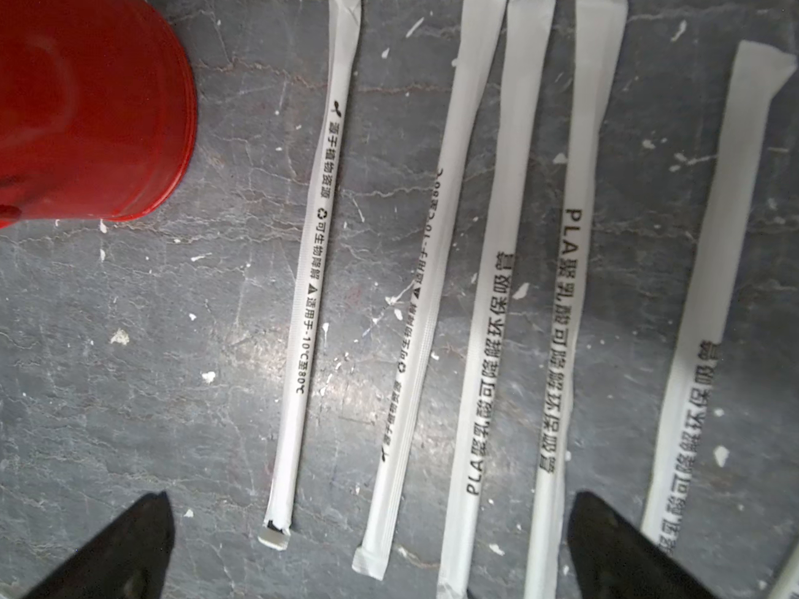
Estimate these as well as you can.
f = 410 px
fingertips → the red can: 0.138 m
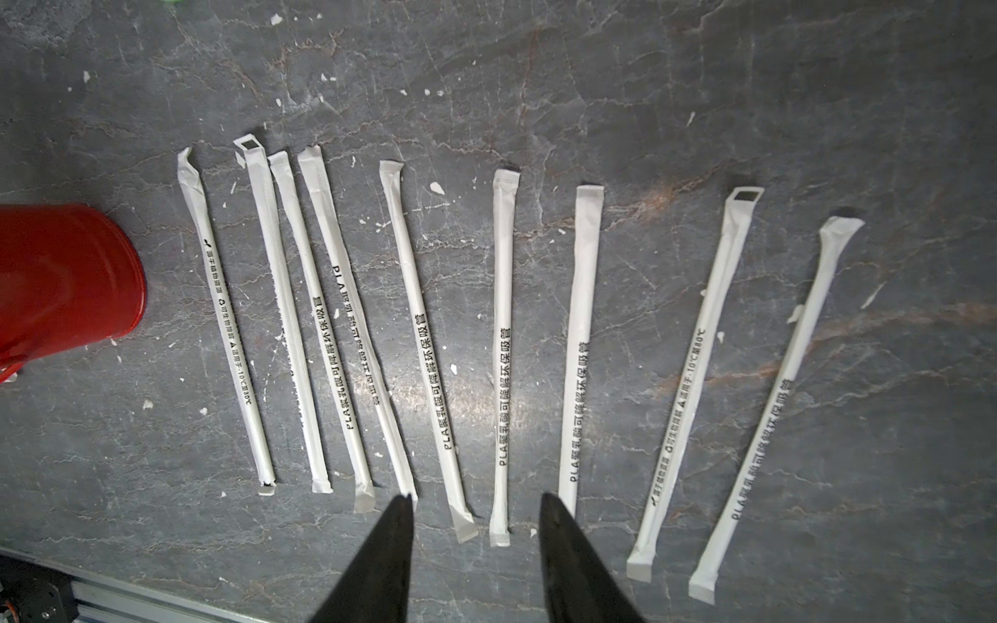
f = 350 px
fingertips → the red can: 0.286 m
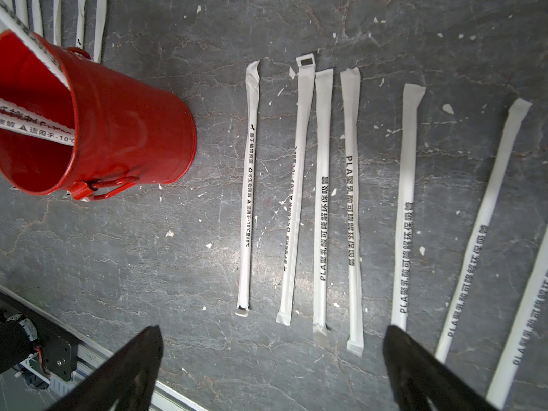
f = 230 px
fingertips → the red can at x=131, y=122: 0.168 m
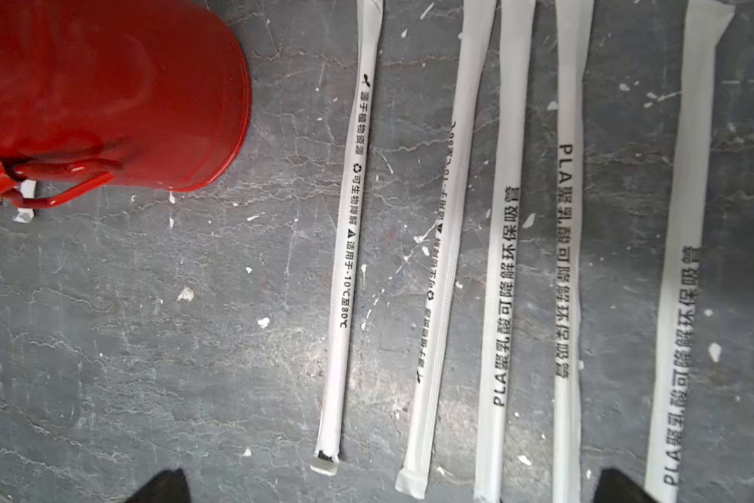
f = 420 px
fingertips → the red can: 0.153 m
